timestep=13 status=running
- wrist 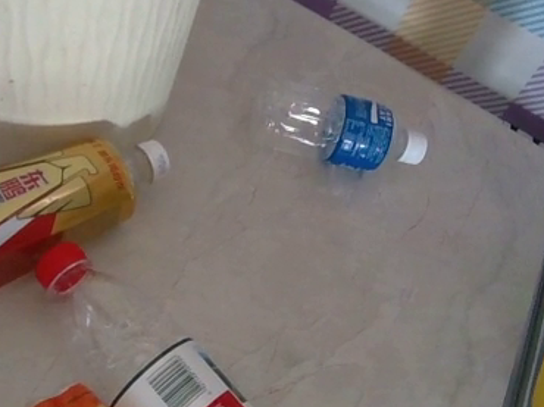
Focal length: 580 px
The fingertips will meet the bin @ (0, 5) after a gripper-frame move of 5.2 in to the left, 0.5 in up and 10.1 in forward.
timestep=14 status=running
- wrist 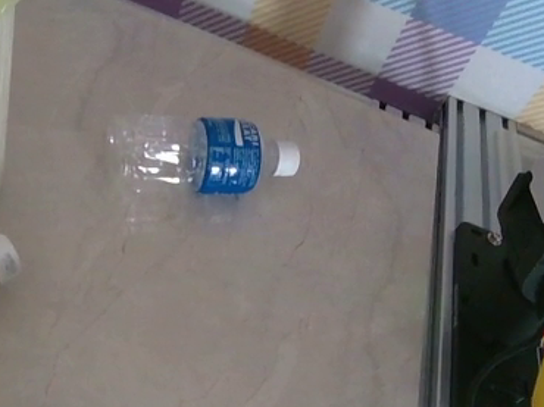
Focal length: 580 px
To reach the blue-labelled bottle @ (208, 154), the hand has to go left.
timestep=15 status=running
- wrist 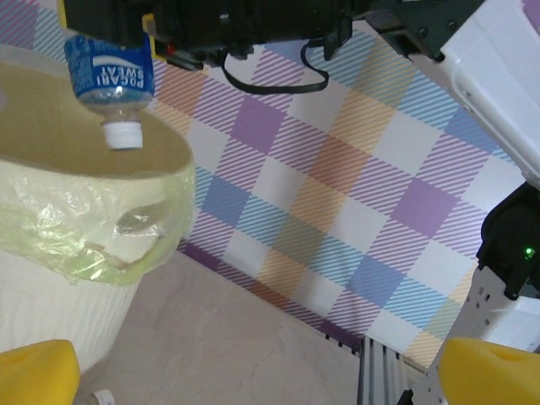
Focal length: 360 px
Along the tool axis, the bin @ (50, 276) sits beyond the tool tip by 6.2 in.
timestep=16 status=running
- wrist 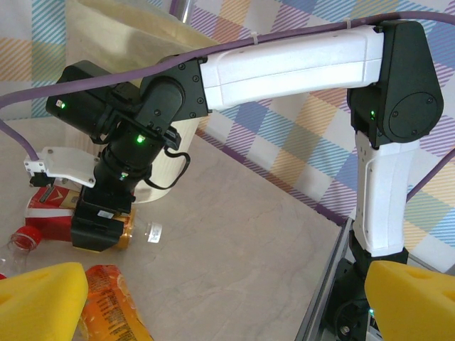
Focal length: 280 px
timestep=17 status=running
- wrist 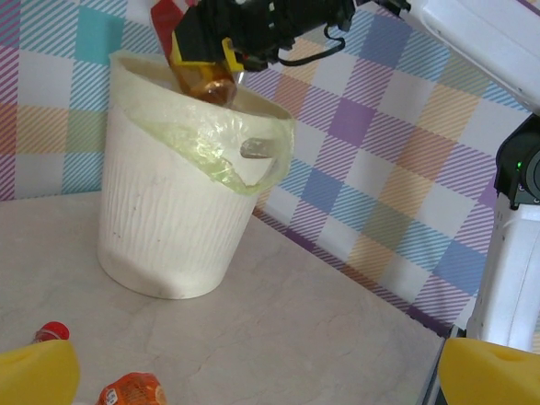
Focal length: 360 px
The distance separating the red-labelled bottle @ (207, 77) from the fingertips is 15.3 in.
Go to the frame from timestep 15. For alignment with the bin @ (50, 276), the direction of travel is left.
